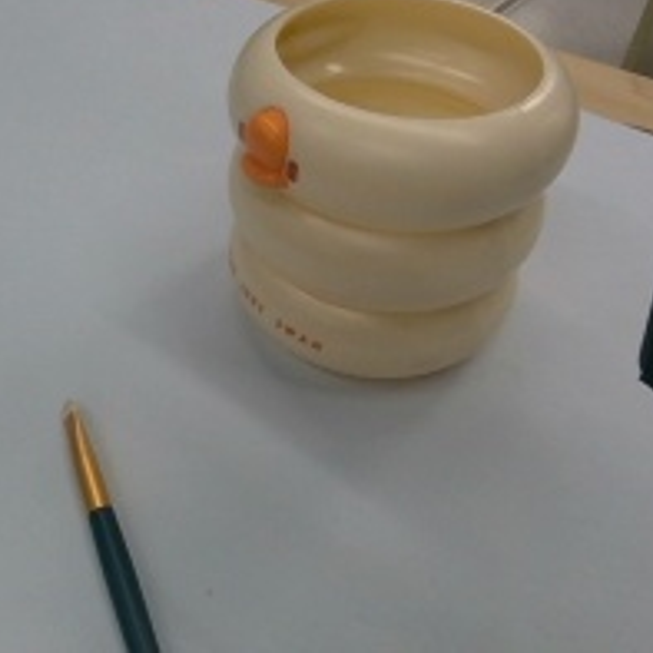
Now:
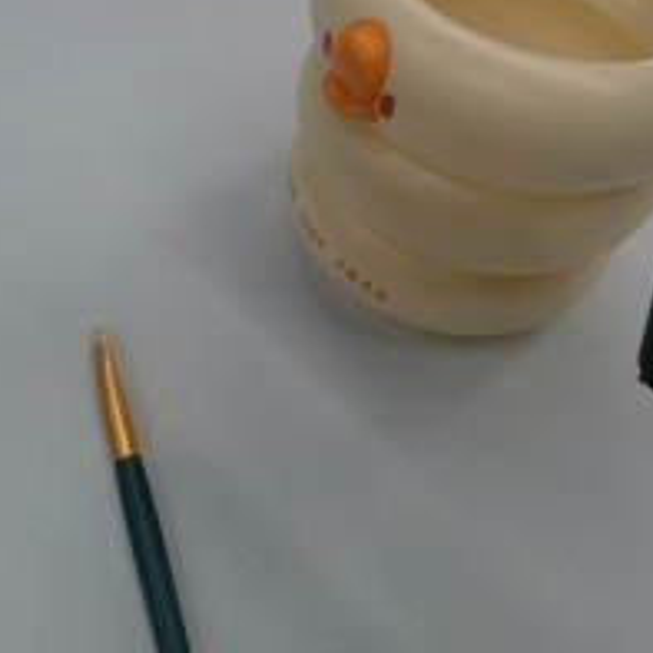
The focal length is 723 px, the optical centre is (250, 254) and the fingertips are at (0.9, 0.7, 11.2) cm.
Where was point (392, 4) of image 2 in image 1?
[288, 94]
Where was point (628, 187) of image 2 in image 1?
[501, 218]
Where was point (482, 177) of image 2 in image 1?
[379, 221]
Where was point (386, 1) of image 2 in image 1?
[283, 92]
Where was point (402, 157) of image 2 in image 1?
[314, 217]
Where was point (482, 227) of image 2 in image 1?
[389, 267]
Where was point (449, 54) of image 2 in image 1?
[339, 128]
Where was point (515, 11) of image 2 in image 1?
[401, 107]
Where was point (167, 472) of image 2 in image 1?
[137, 520]
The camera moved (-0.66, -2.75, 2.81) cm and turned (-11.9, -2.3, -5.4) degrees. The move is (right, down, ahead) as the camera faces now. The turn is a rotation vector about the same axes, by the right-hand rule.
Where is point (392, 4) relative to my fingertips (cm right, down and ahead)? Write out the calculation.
Same point in image 1: (288, 94)
Lens distortion: small
With the camera's turn undone = (288, 94) rotated by (11.9, 2.3, 5.4) degrees = (344, -68)
Shift in y = -68 - 4 = -72 px
Pixels from centre = -68 - 254 = -322 px
Depth = (focal length × move down - pixels from centre × move ahead) / shift = (723 × (-2.75) - (-322) × 2.81) / (-72) = (-1988.25 - (-904.82)) / (-72) = -1083.43 / (-72) = 15.0 cm
Right of the camera = (x - centre x) × depth / focal length = (392 - 250) × 15.0 / 723 = 2.9 cm
Down from the camera = (y - centre y) × depth / focal length = (4 - 254) × 15.0 / 723 = -5.2 cm
Offset = (right, down, depth) - fingertips = (2.9, -5.2, 15.0) - (0.9, 0.7, 11.2) = (2.0, -5.9, 3.8) cm
Between the fingers? no
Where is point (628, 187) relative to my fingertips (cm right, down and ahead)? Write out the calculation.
Same point in image 1: (501, 218)
Lens distortion: small
With the camera's turn undone = (501, 218) rotated by (11.9, 2.3, 5.4) degrees = (552, 89)
Shift in y = 89 - 187 = -98 px
Pixels from centre = 89 - 254 = -165 px
Depth = (focal length × move down - pixels from centre × move ahead) / shift = (723 × (-2.75) - (-165) × 2.81) / (-98) = (-1988.25 - (-463.65)) / (-98) = -1524.6 / (-98) = 15.6 cm
Right of the camera = (x - centre x) × depth / focal length = (628 - 250) × 15.6 / 723 = 8.2 cm
Down from the camera = (y - centre y) × depth / focal length = (187 - 254) × 15.6 / 723 = -1.4 cm
Offset = (right, down, depth) - fingertips = (8.2, -1.4, 15.6) - (0.9, 0.7, 11.2) = (7.3, -2.1, 4.4) cm
Between the fingers? no
